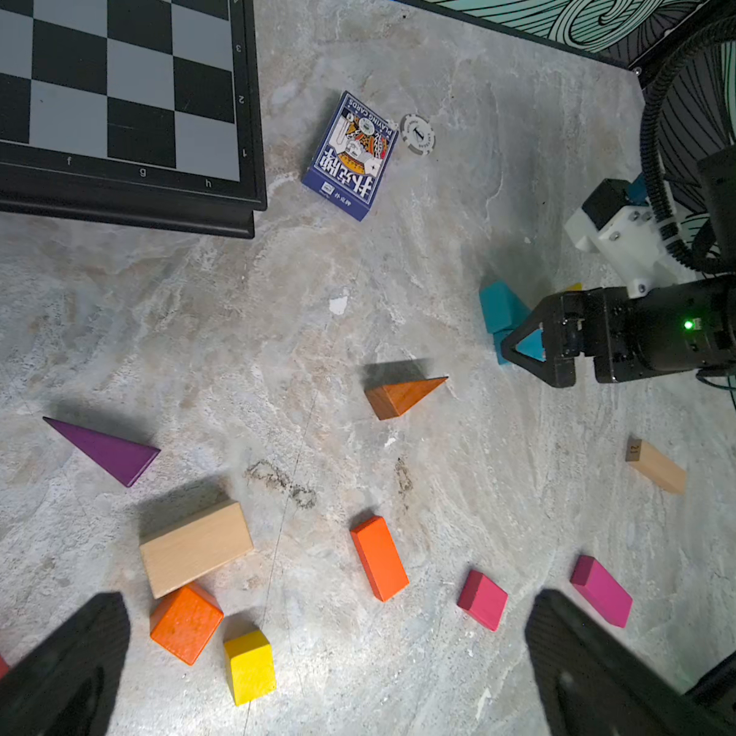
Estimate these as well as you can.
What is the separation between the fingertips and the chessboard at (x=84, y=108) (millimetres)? It's 288 millimetres.
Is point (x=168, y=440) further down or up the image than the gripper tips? Point (x=168, y=440) is further up in the image.
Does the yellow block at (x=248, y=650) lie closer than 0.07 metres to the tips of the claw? no
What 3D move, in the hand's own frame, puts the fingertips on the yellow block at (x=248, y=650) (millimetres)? Move 45 millimetres left, 158 millimetres down and 87 millimetres forward.
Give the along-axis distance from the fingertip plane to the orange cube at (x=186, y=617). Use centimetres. The orange cube at (x=186, y=617) is 8.5 centimetres ahead.
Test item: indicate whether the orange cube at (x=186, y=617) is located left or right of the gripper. Should be left.
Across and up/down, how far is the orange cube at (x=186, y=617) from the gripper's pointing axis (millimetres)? In the end effector's frame, pointing the fingers straight at the orange cube at (x=186, y=617) calls for a shift of 76 millimetres left and 127 millimetres down.
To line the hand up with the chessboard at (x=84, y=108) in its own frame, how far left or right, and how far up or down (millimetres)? To line the gripper up with the chessboard at (x=84, y=108) in its own frame, it should move 143 millimetres left and 110 millimetres up.
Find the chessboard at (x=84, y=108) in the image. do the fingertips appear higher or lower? The fingertips are lower in the image.
